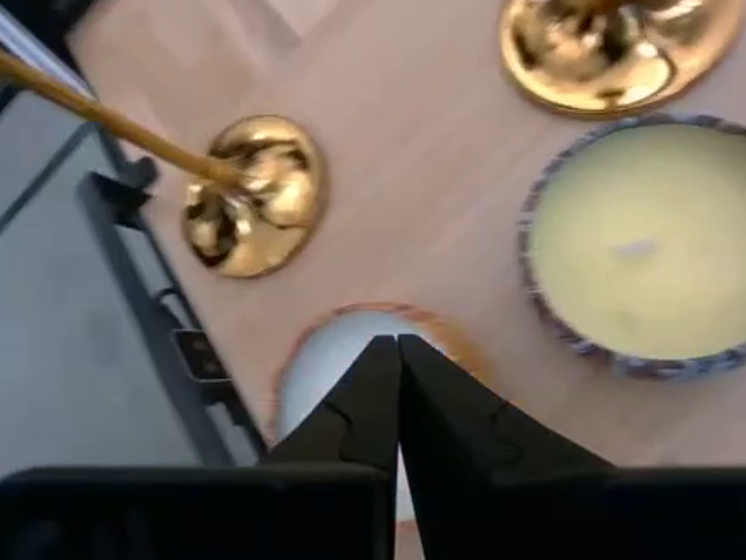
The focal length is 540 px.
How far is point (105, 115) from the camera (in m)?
0.15
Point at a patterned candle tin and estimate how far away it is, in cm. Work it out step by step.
Location: (673, 369)
Endpoints: (674, 115), (674, 379)
Span in the image = 379 − 115 = 264 px
True span ≈ 6.1 cm
Depth = focal length × true span / span in the image = 540 × 6.1 / 264 = 12.5 cm
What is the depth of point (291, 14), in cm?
43.2
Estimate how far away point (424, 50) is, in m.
0.20
